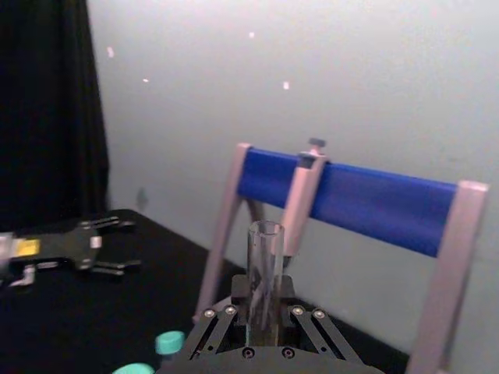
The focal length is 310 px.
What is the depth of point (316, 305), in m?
0.521
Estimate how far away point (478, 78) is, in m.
0.329
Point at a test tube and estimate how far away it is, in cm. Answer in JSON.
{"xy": [259, 330], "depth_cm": 14.1}
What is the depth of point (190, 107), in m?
0.668
